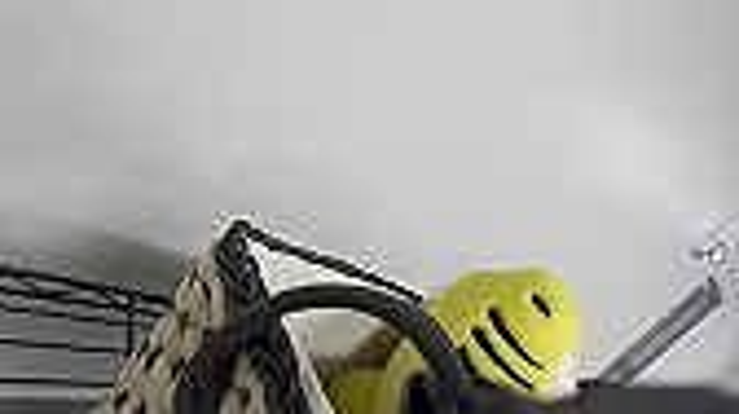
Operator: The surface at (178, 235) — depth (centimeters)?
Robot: 42.8 centimeters.
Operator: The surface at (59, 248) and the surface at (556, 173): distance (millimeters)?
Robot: 679 millimeters.
